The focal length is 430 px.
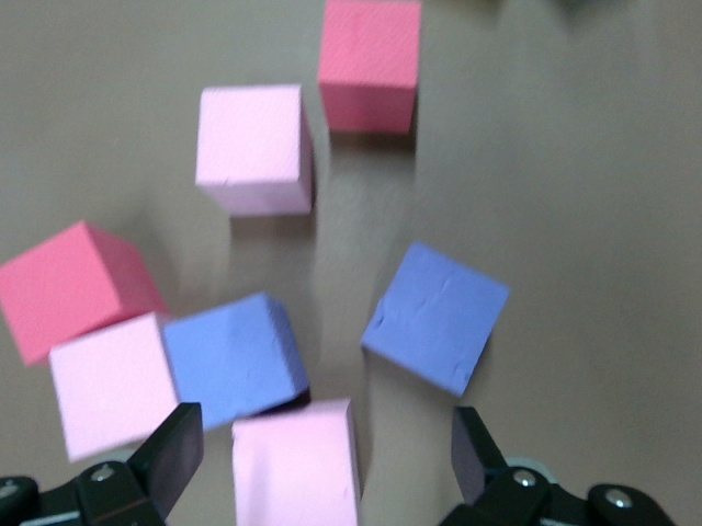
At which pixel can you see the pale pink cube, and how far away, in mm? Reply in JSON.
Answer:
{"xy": [295, 466], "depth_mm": 215}

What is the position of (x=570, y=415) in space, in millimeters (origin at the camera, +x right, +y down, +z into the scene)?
(139, 95, 270)

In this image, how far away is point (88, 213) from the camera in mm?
308

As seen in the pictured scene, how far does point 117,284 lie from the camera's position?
0.823ft

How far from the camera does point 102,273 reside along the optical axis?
0.788 ft

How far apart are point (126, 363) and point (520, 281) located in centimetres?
24.6

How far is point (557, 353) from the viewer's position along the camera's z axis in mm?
278

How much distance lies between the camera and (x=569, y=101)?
0.310 m

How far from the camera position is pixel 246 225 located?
0.302 metres

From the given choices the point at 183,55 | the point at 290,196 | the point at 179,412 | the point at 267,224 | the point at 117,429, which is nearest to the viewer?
the point at 179,412

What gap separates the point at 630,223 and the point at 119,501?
1.063 feet

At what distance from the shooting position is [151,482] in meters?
0.115

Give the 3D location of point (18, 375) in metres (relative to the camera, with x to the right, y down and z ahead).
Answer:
(-0.230, 0.074, 0.289)

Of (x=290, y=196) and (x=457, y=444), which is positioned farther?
(x=290, y=196)

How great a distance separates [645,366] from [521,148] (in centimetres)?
16.8

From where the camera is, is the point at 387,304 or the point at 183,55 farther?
the point at 183,55

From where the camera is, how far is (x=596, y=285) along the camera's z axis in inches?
11.21

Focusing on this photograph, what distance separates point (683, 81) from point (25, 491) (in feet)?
1.396
